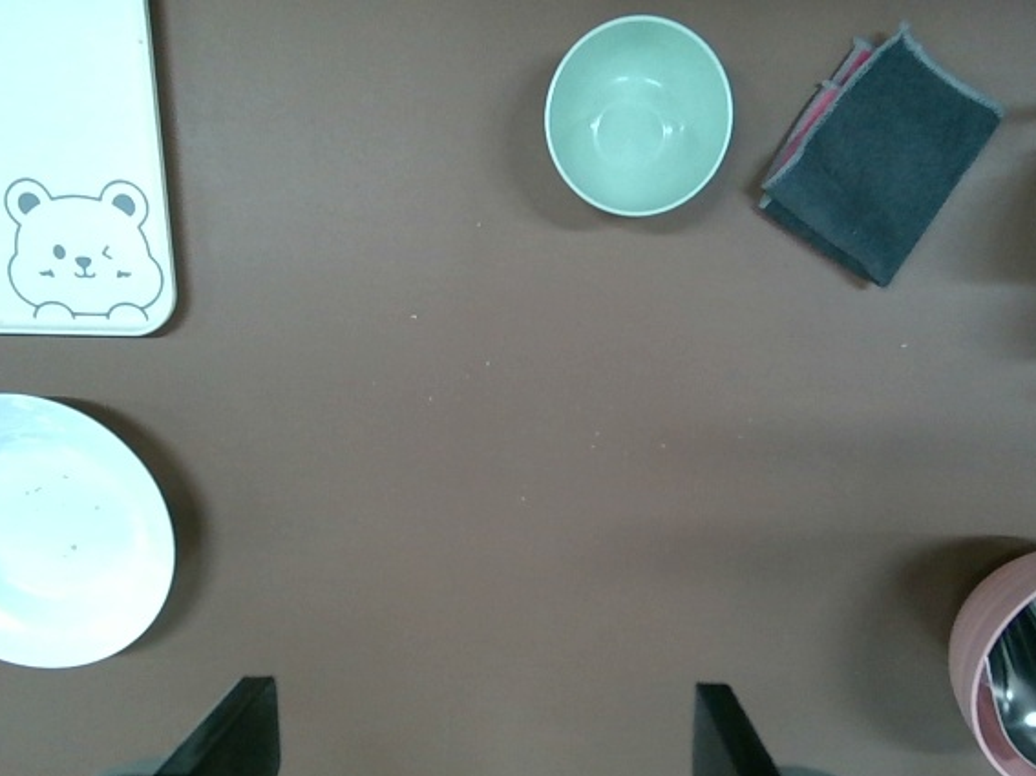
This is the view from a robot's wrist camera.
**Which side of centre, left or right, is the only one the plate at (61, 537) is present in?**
Left

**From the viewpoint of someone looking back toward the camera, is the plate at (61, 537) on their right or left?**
Right

